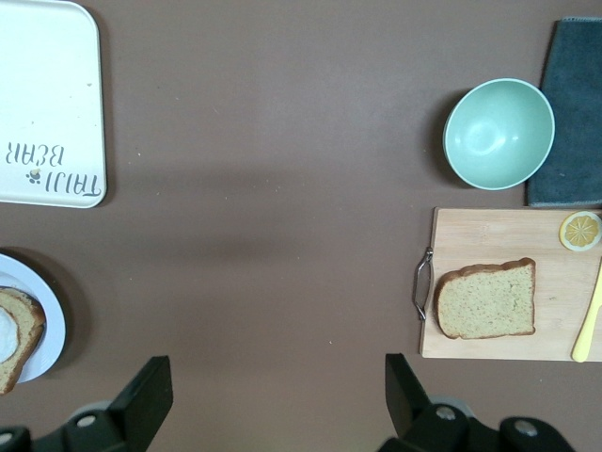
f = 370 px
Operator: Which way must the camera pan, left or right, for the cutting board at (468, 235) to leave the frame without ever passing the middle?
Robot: left
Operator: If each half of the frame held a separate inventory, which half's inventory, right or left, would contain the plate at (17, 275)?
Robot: left
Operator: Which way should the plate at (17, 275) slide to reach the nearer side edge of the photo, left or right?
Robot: left
